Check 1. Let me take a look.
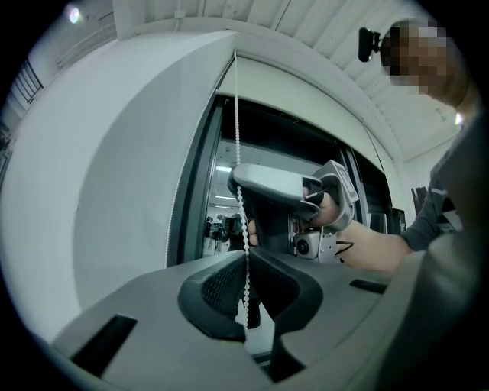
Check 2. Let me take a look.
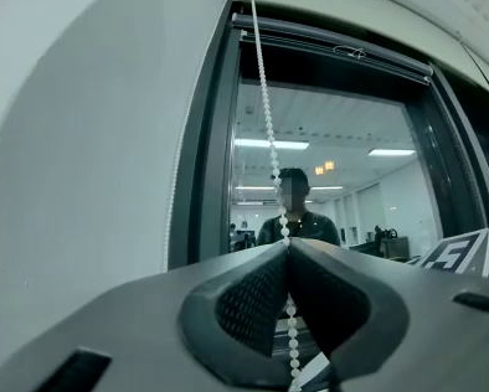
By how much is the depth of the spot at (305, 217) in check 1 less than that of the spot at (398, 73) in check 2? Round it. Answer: 28 cm.
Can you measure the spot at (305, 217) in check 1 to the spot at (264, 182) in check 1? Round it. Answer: 7 cm.
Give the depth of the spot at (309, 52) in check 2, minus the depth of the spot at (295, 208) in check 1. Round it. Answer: 28 cm.
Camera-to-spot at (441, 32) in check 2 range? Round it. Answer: 46 cm.
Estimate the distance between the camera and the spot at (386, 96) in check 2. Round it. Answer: 51 cm.
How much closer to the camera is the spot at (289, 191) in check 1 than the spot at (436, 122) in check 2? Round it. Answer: 32 cm.
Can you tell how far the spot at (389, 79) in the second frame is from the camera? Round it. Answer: 44 cm.
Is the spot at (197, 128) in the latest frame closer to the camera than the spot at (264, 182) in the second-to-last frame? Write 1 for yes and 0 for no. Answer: 0
